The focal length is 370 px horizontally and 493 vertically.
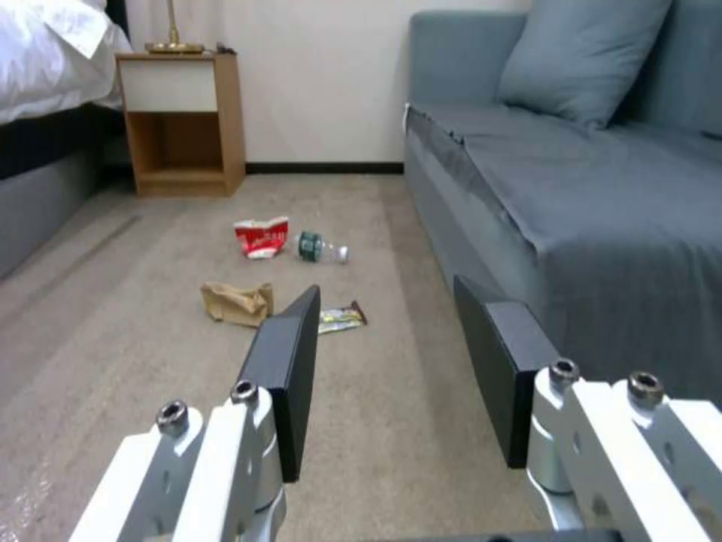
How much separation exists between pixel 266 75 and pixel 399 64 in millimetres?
649

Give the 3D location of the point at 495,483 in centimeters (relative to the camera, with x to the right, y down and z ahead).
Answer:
(20.3, 24.5, 55.5)

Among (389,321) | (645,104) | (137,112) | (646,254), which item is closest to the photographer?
(646,254)

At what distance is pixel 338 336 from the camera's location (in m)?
0.842

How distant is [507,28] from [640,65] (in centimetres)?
65.8

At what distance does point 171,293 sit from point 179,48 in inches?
35.46

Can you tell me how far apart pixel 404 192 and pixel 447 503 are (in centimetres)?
127.8

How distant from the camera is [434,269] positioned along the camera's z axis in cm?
110.1

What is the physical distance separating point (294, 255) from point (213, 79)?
2.383 ft

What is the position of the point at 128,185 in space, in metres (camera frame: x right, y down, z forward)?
(-1.088, -0.288, 1.732)

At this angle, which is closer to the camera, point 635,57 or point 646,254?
point 646,254

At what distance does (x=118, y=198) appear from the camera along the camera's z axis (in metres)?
1.596

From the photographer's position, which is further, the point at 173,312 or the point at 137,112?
the point at 137,112

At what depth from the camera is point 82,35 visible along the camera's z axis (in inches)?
46.91

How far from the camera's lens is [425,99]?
1.661 metres

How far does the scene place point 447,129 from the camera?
97.1cm

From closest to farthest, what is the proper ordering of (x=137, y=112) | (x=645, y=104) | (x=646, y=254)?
1. (x=646, y=254)
2. (x=645, y=104)
3. (x=137, y=112)

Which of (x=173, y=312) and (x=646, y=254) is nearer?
(x=646, y=254)

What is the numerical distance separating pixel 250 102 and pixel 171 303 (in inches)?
44.02

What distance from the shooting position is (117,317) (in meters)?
0.891

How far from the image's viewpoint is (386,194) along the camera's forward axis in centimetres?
165.8

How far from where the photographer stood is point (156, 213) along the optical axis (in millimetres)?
1460

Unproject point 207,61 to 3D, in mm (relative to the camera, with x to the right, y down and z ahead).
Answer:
(-603, -611, 1458)
